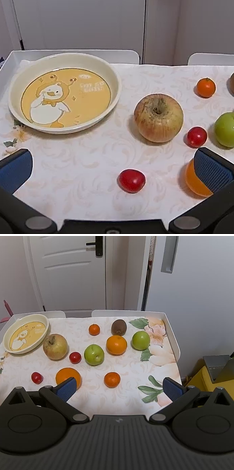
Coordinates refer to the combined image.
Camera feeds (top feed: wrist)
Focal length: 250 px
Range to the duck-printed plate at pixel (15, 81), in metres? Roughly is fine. approx. 0.43 m
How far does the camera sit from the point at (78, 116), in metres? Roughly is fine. approx. 0.41 m
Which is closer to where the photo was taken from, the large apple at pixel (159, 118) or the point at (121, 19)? the large apple at pixel (159, 118)
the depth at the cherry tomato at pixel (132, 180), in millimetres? approx. 316 mm
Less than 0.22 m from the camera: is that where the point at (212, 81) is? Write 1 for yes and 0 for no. 0
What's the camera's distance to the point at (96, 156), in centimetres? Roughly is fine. approx. 36 cm
